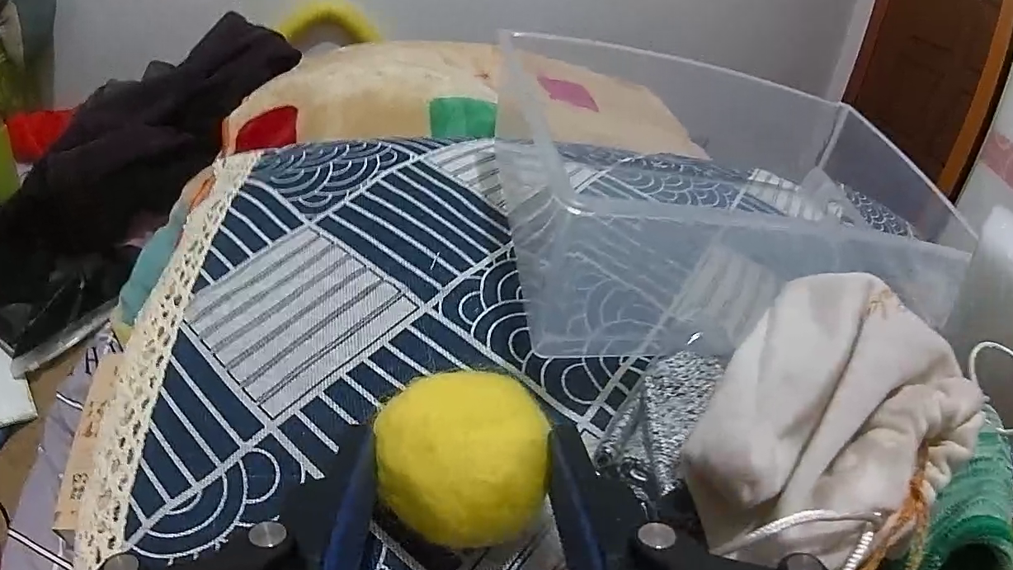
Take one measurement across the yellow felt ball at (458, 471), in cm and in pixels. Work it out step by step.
True span ≈ 4.6 cm
Endpoints: (458, 370), (458, 552)
Apparent span = 552 - 370 = 182 px
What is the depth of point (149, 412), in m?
0.148
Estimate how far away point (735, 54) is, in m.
1.559
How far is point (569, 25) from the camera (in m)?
1.426
